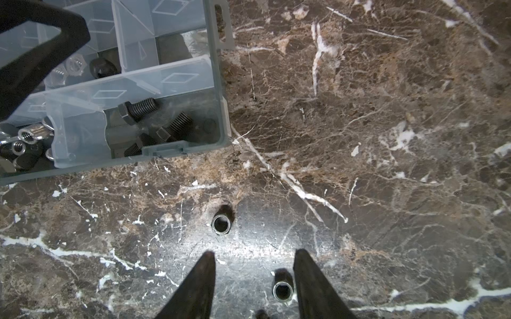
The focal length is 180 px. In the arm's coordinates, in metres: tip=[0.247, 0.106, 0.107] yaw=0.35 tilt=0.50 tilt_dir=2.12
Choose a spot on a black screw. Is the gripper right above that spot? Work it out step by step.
Black screw: pixel (173, 133)
Where the gripper would land: (265, 211)
Gap right in the picture ≈ -0.094 m
Gap up in the picture ≈ 0.077 m
Picture right, in the arm's axes = (cos(yaw), sin(yaw)) = (cos(0.35), sin(0.35)) = (0.939, 0.343)
Picture up, in the arm's axes = (-sin(yaw), cos(yaw)) = (-0.343, 0.939)
Move = gap right * picture right + gap up * picture up = -0.094 * (0.939, 0.343) + 0.077 * (-0.343, 0.939) = (-0.115, 0.040) m
New position = tip + move = (0.247, 0.106) + (-0.115, 0.040) = (0.132, 0.146) m
Length of the move = sqrt((-0.115)^2 + 0.040^2) = 0.122 m
Lined up (within 0.02 m)? 0.122 >= 0.02, so no
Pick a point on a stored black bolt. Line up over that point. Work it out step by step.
Stored black bolt: pixel (134, 111)
Where the gripper would land: (265, 211)
Gap right in the picture ≈ -0.137 m
Gap up in the picture ≈ 0.099 m
Picture right, in the arm's axes = (cos(yaw), sin(yaw)) = (cos(0.35), sin(0.35)) = (0.939, 0.343)
Picture up, in the arm's axes = (-sin(yaw), cos(yaw)) = (-0.343, 0.939)
Move = gap right * picture right + gap up * picture up = -0.137 * (0.939, 0.343) + 0.099 * (-0.343, 0.939) = (-0.163, 0.046) m
New position = tip + move = (0.247, 0.106) + (-0.163, 0.046) = (0.084, 0.152) m
Length of the move = sqrt((-0.163)^2 + 0.046^2) = 0.169 m
Lined up already (within 0.02 m)? 0.169 >= 0.02, so no
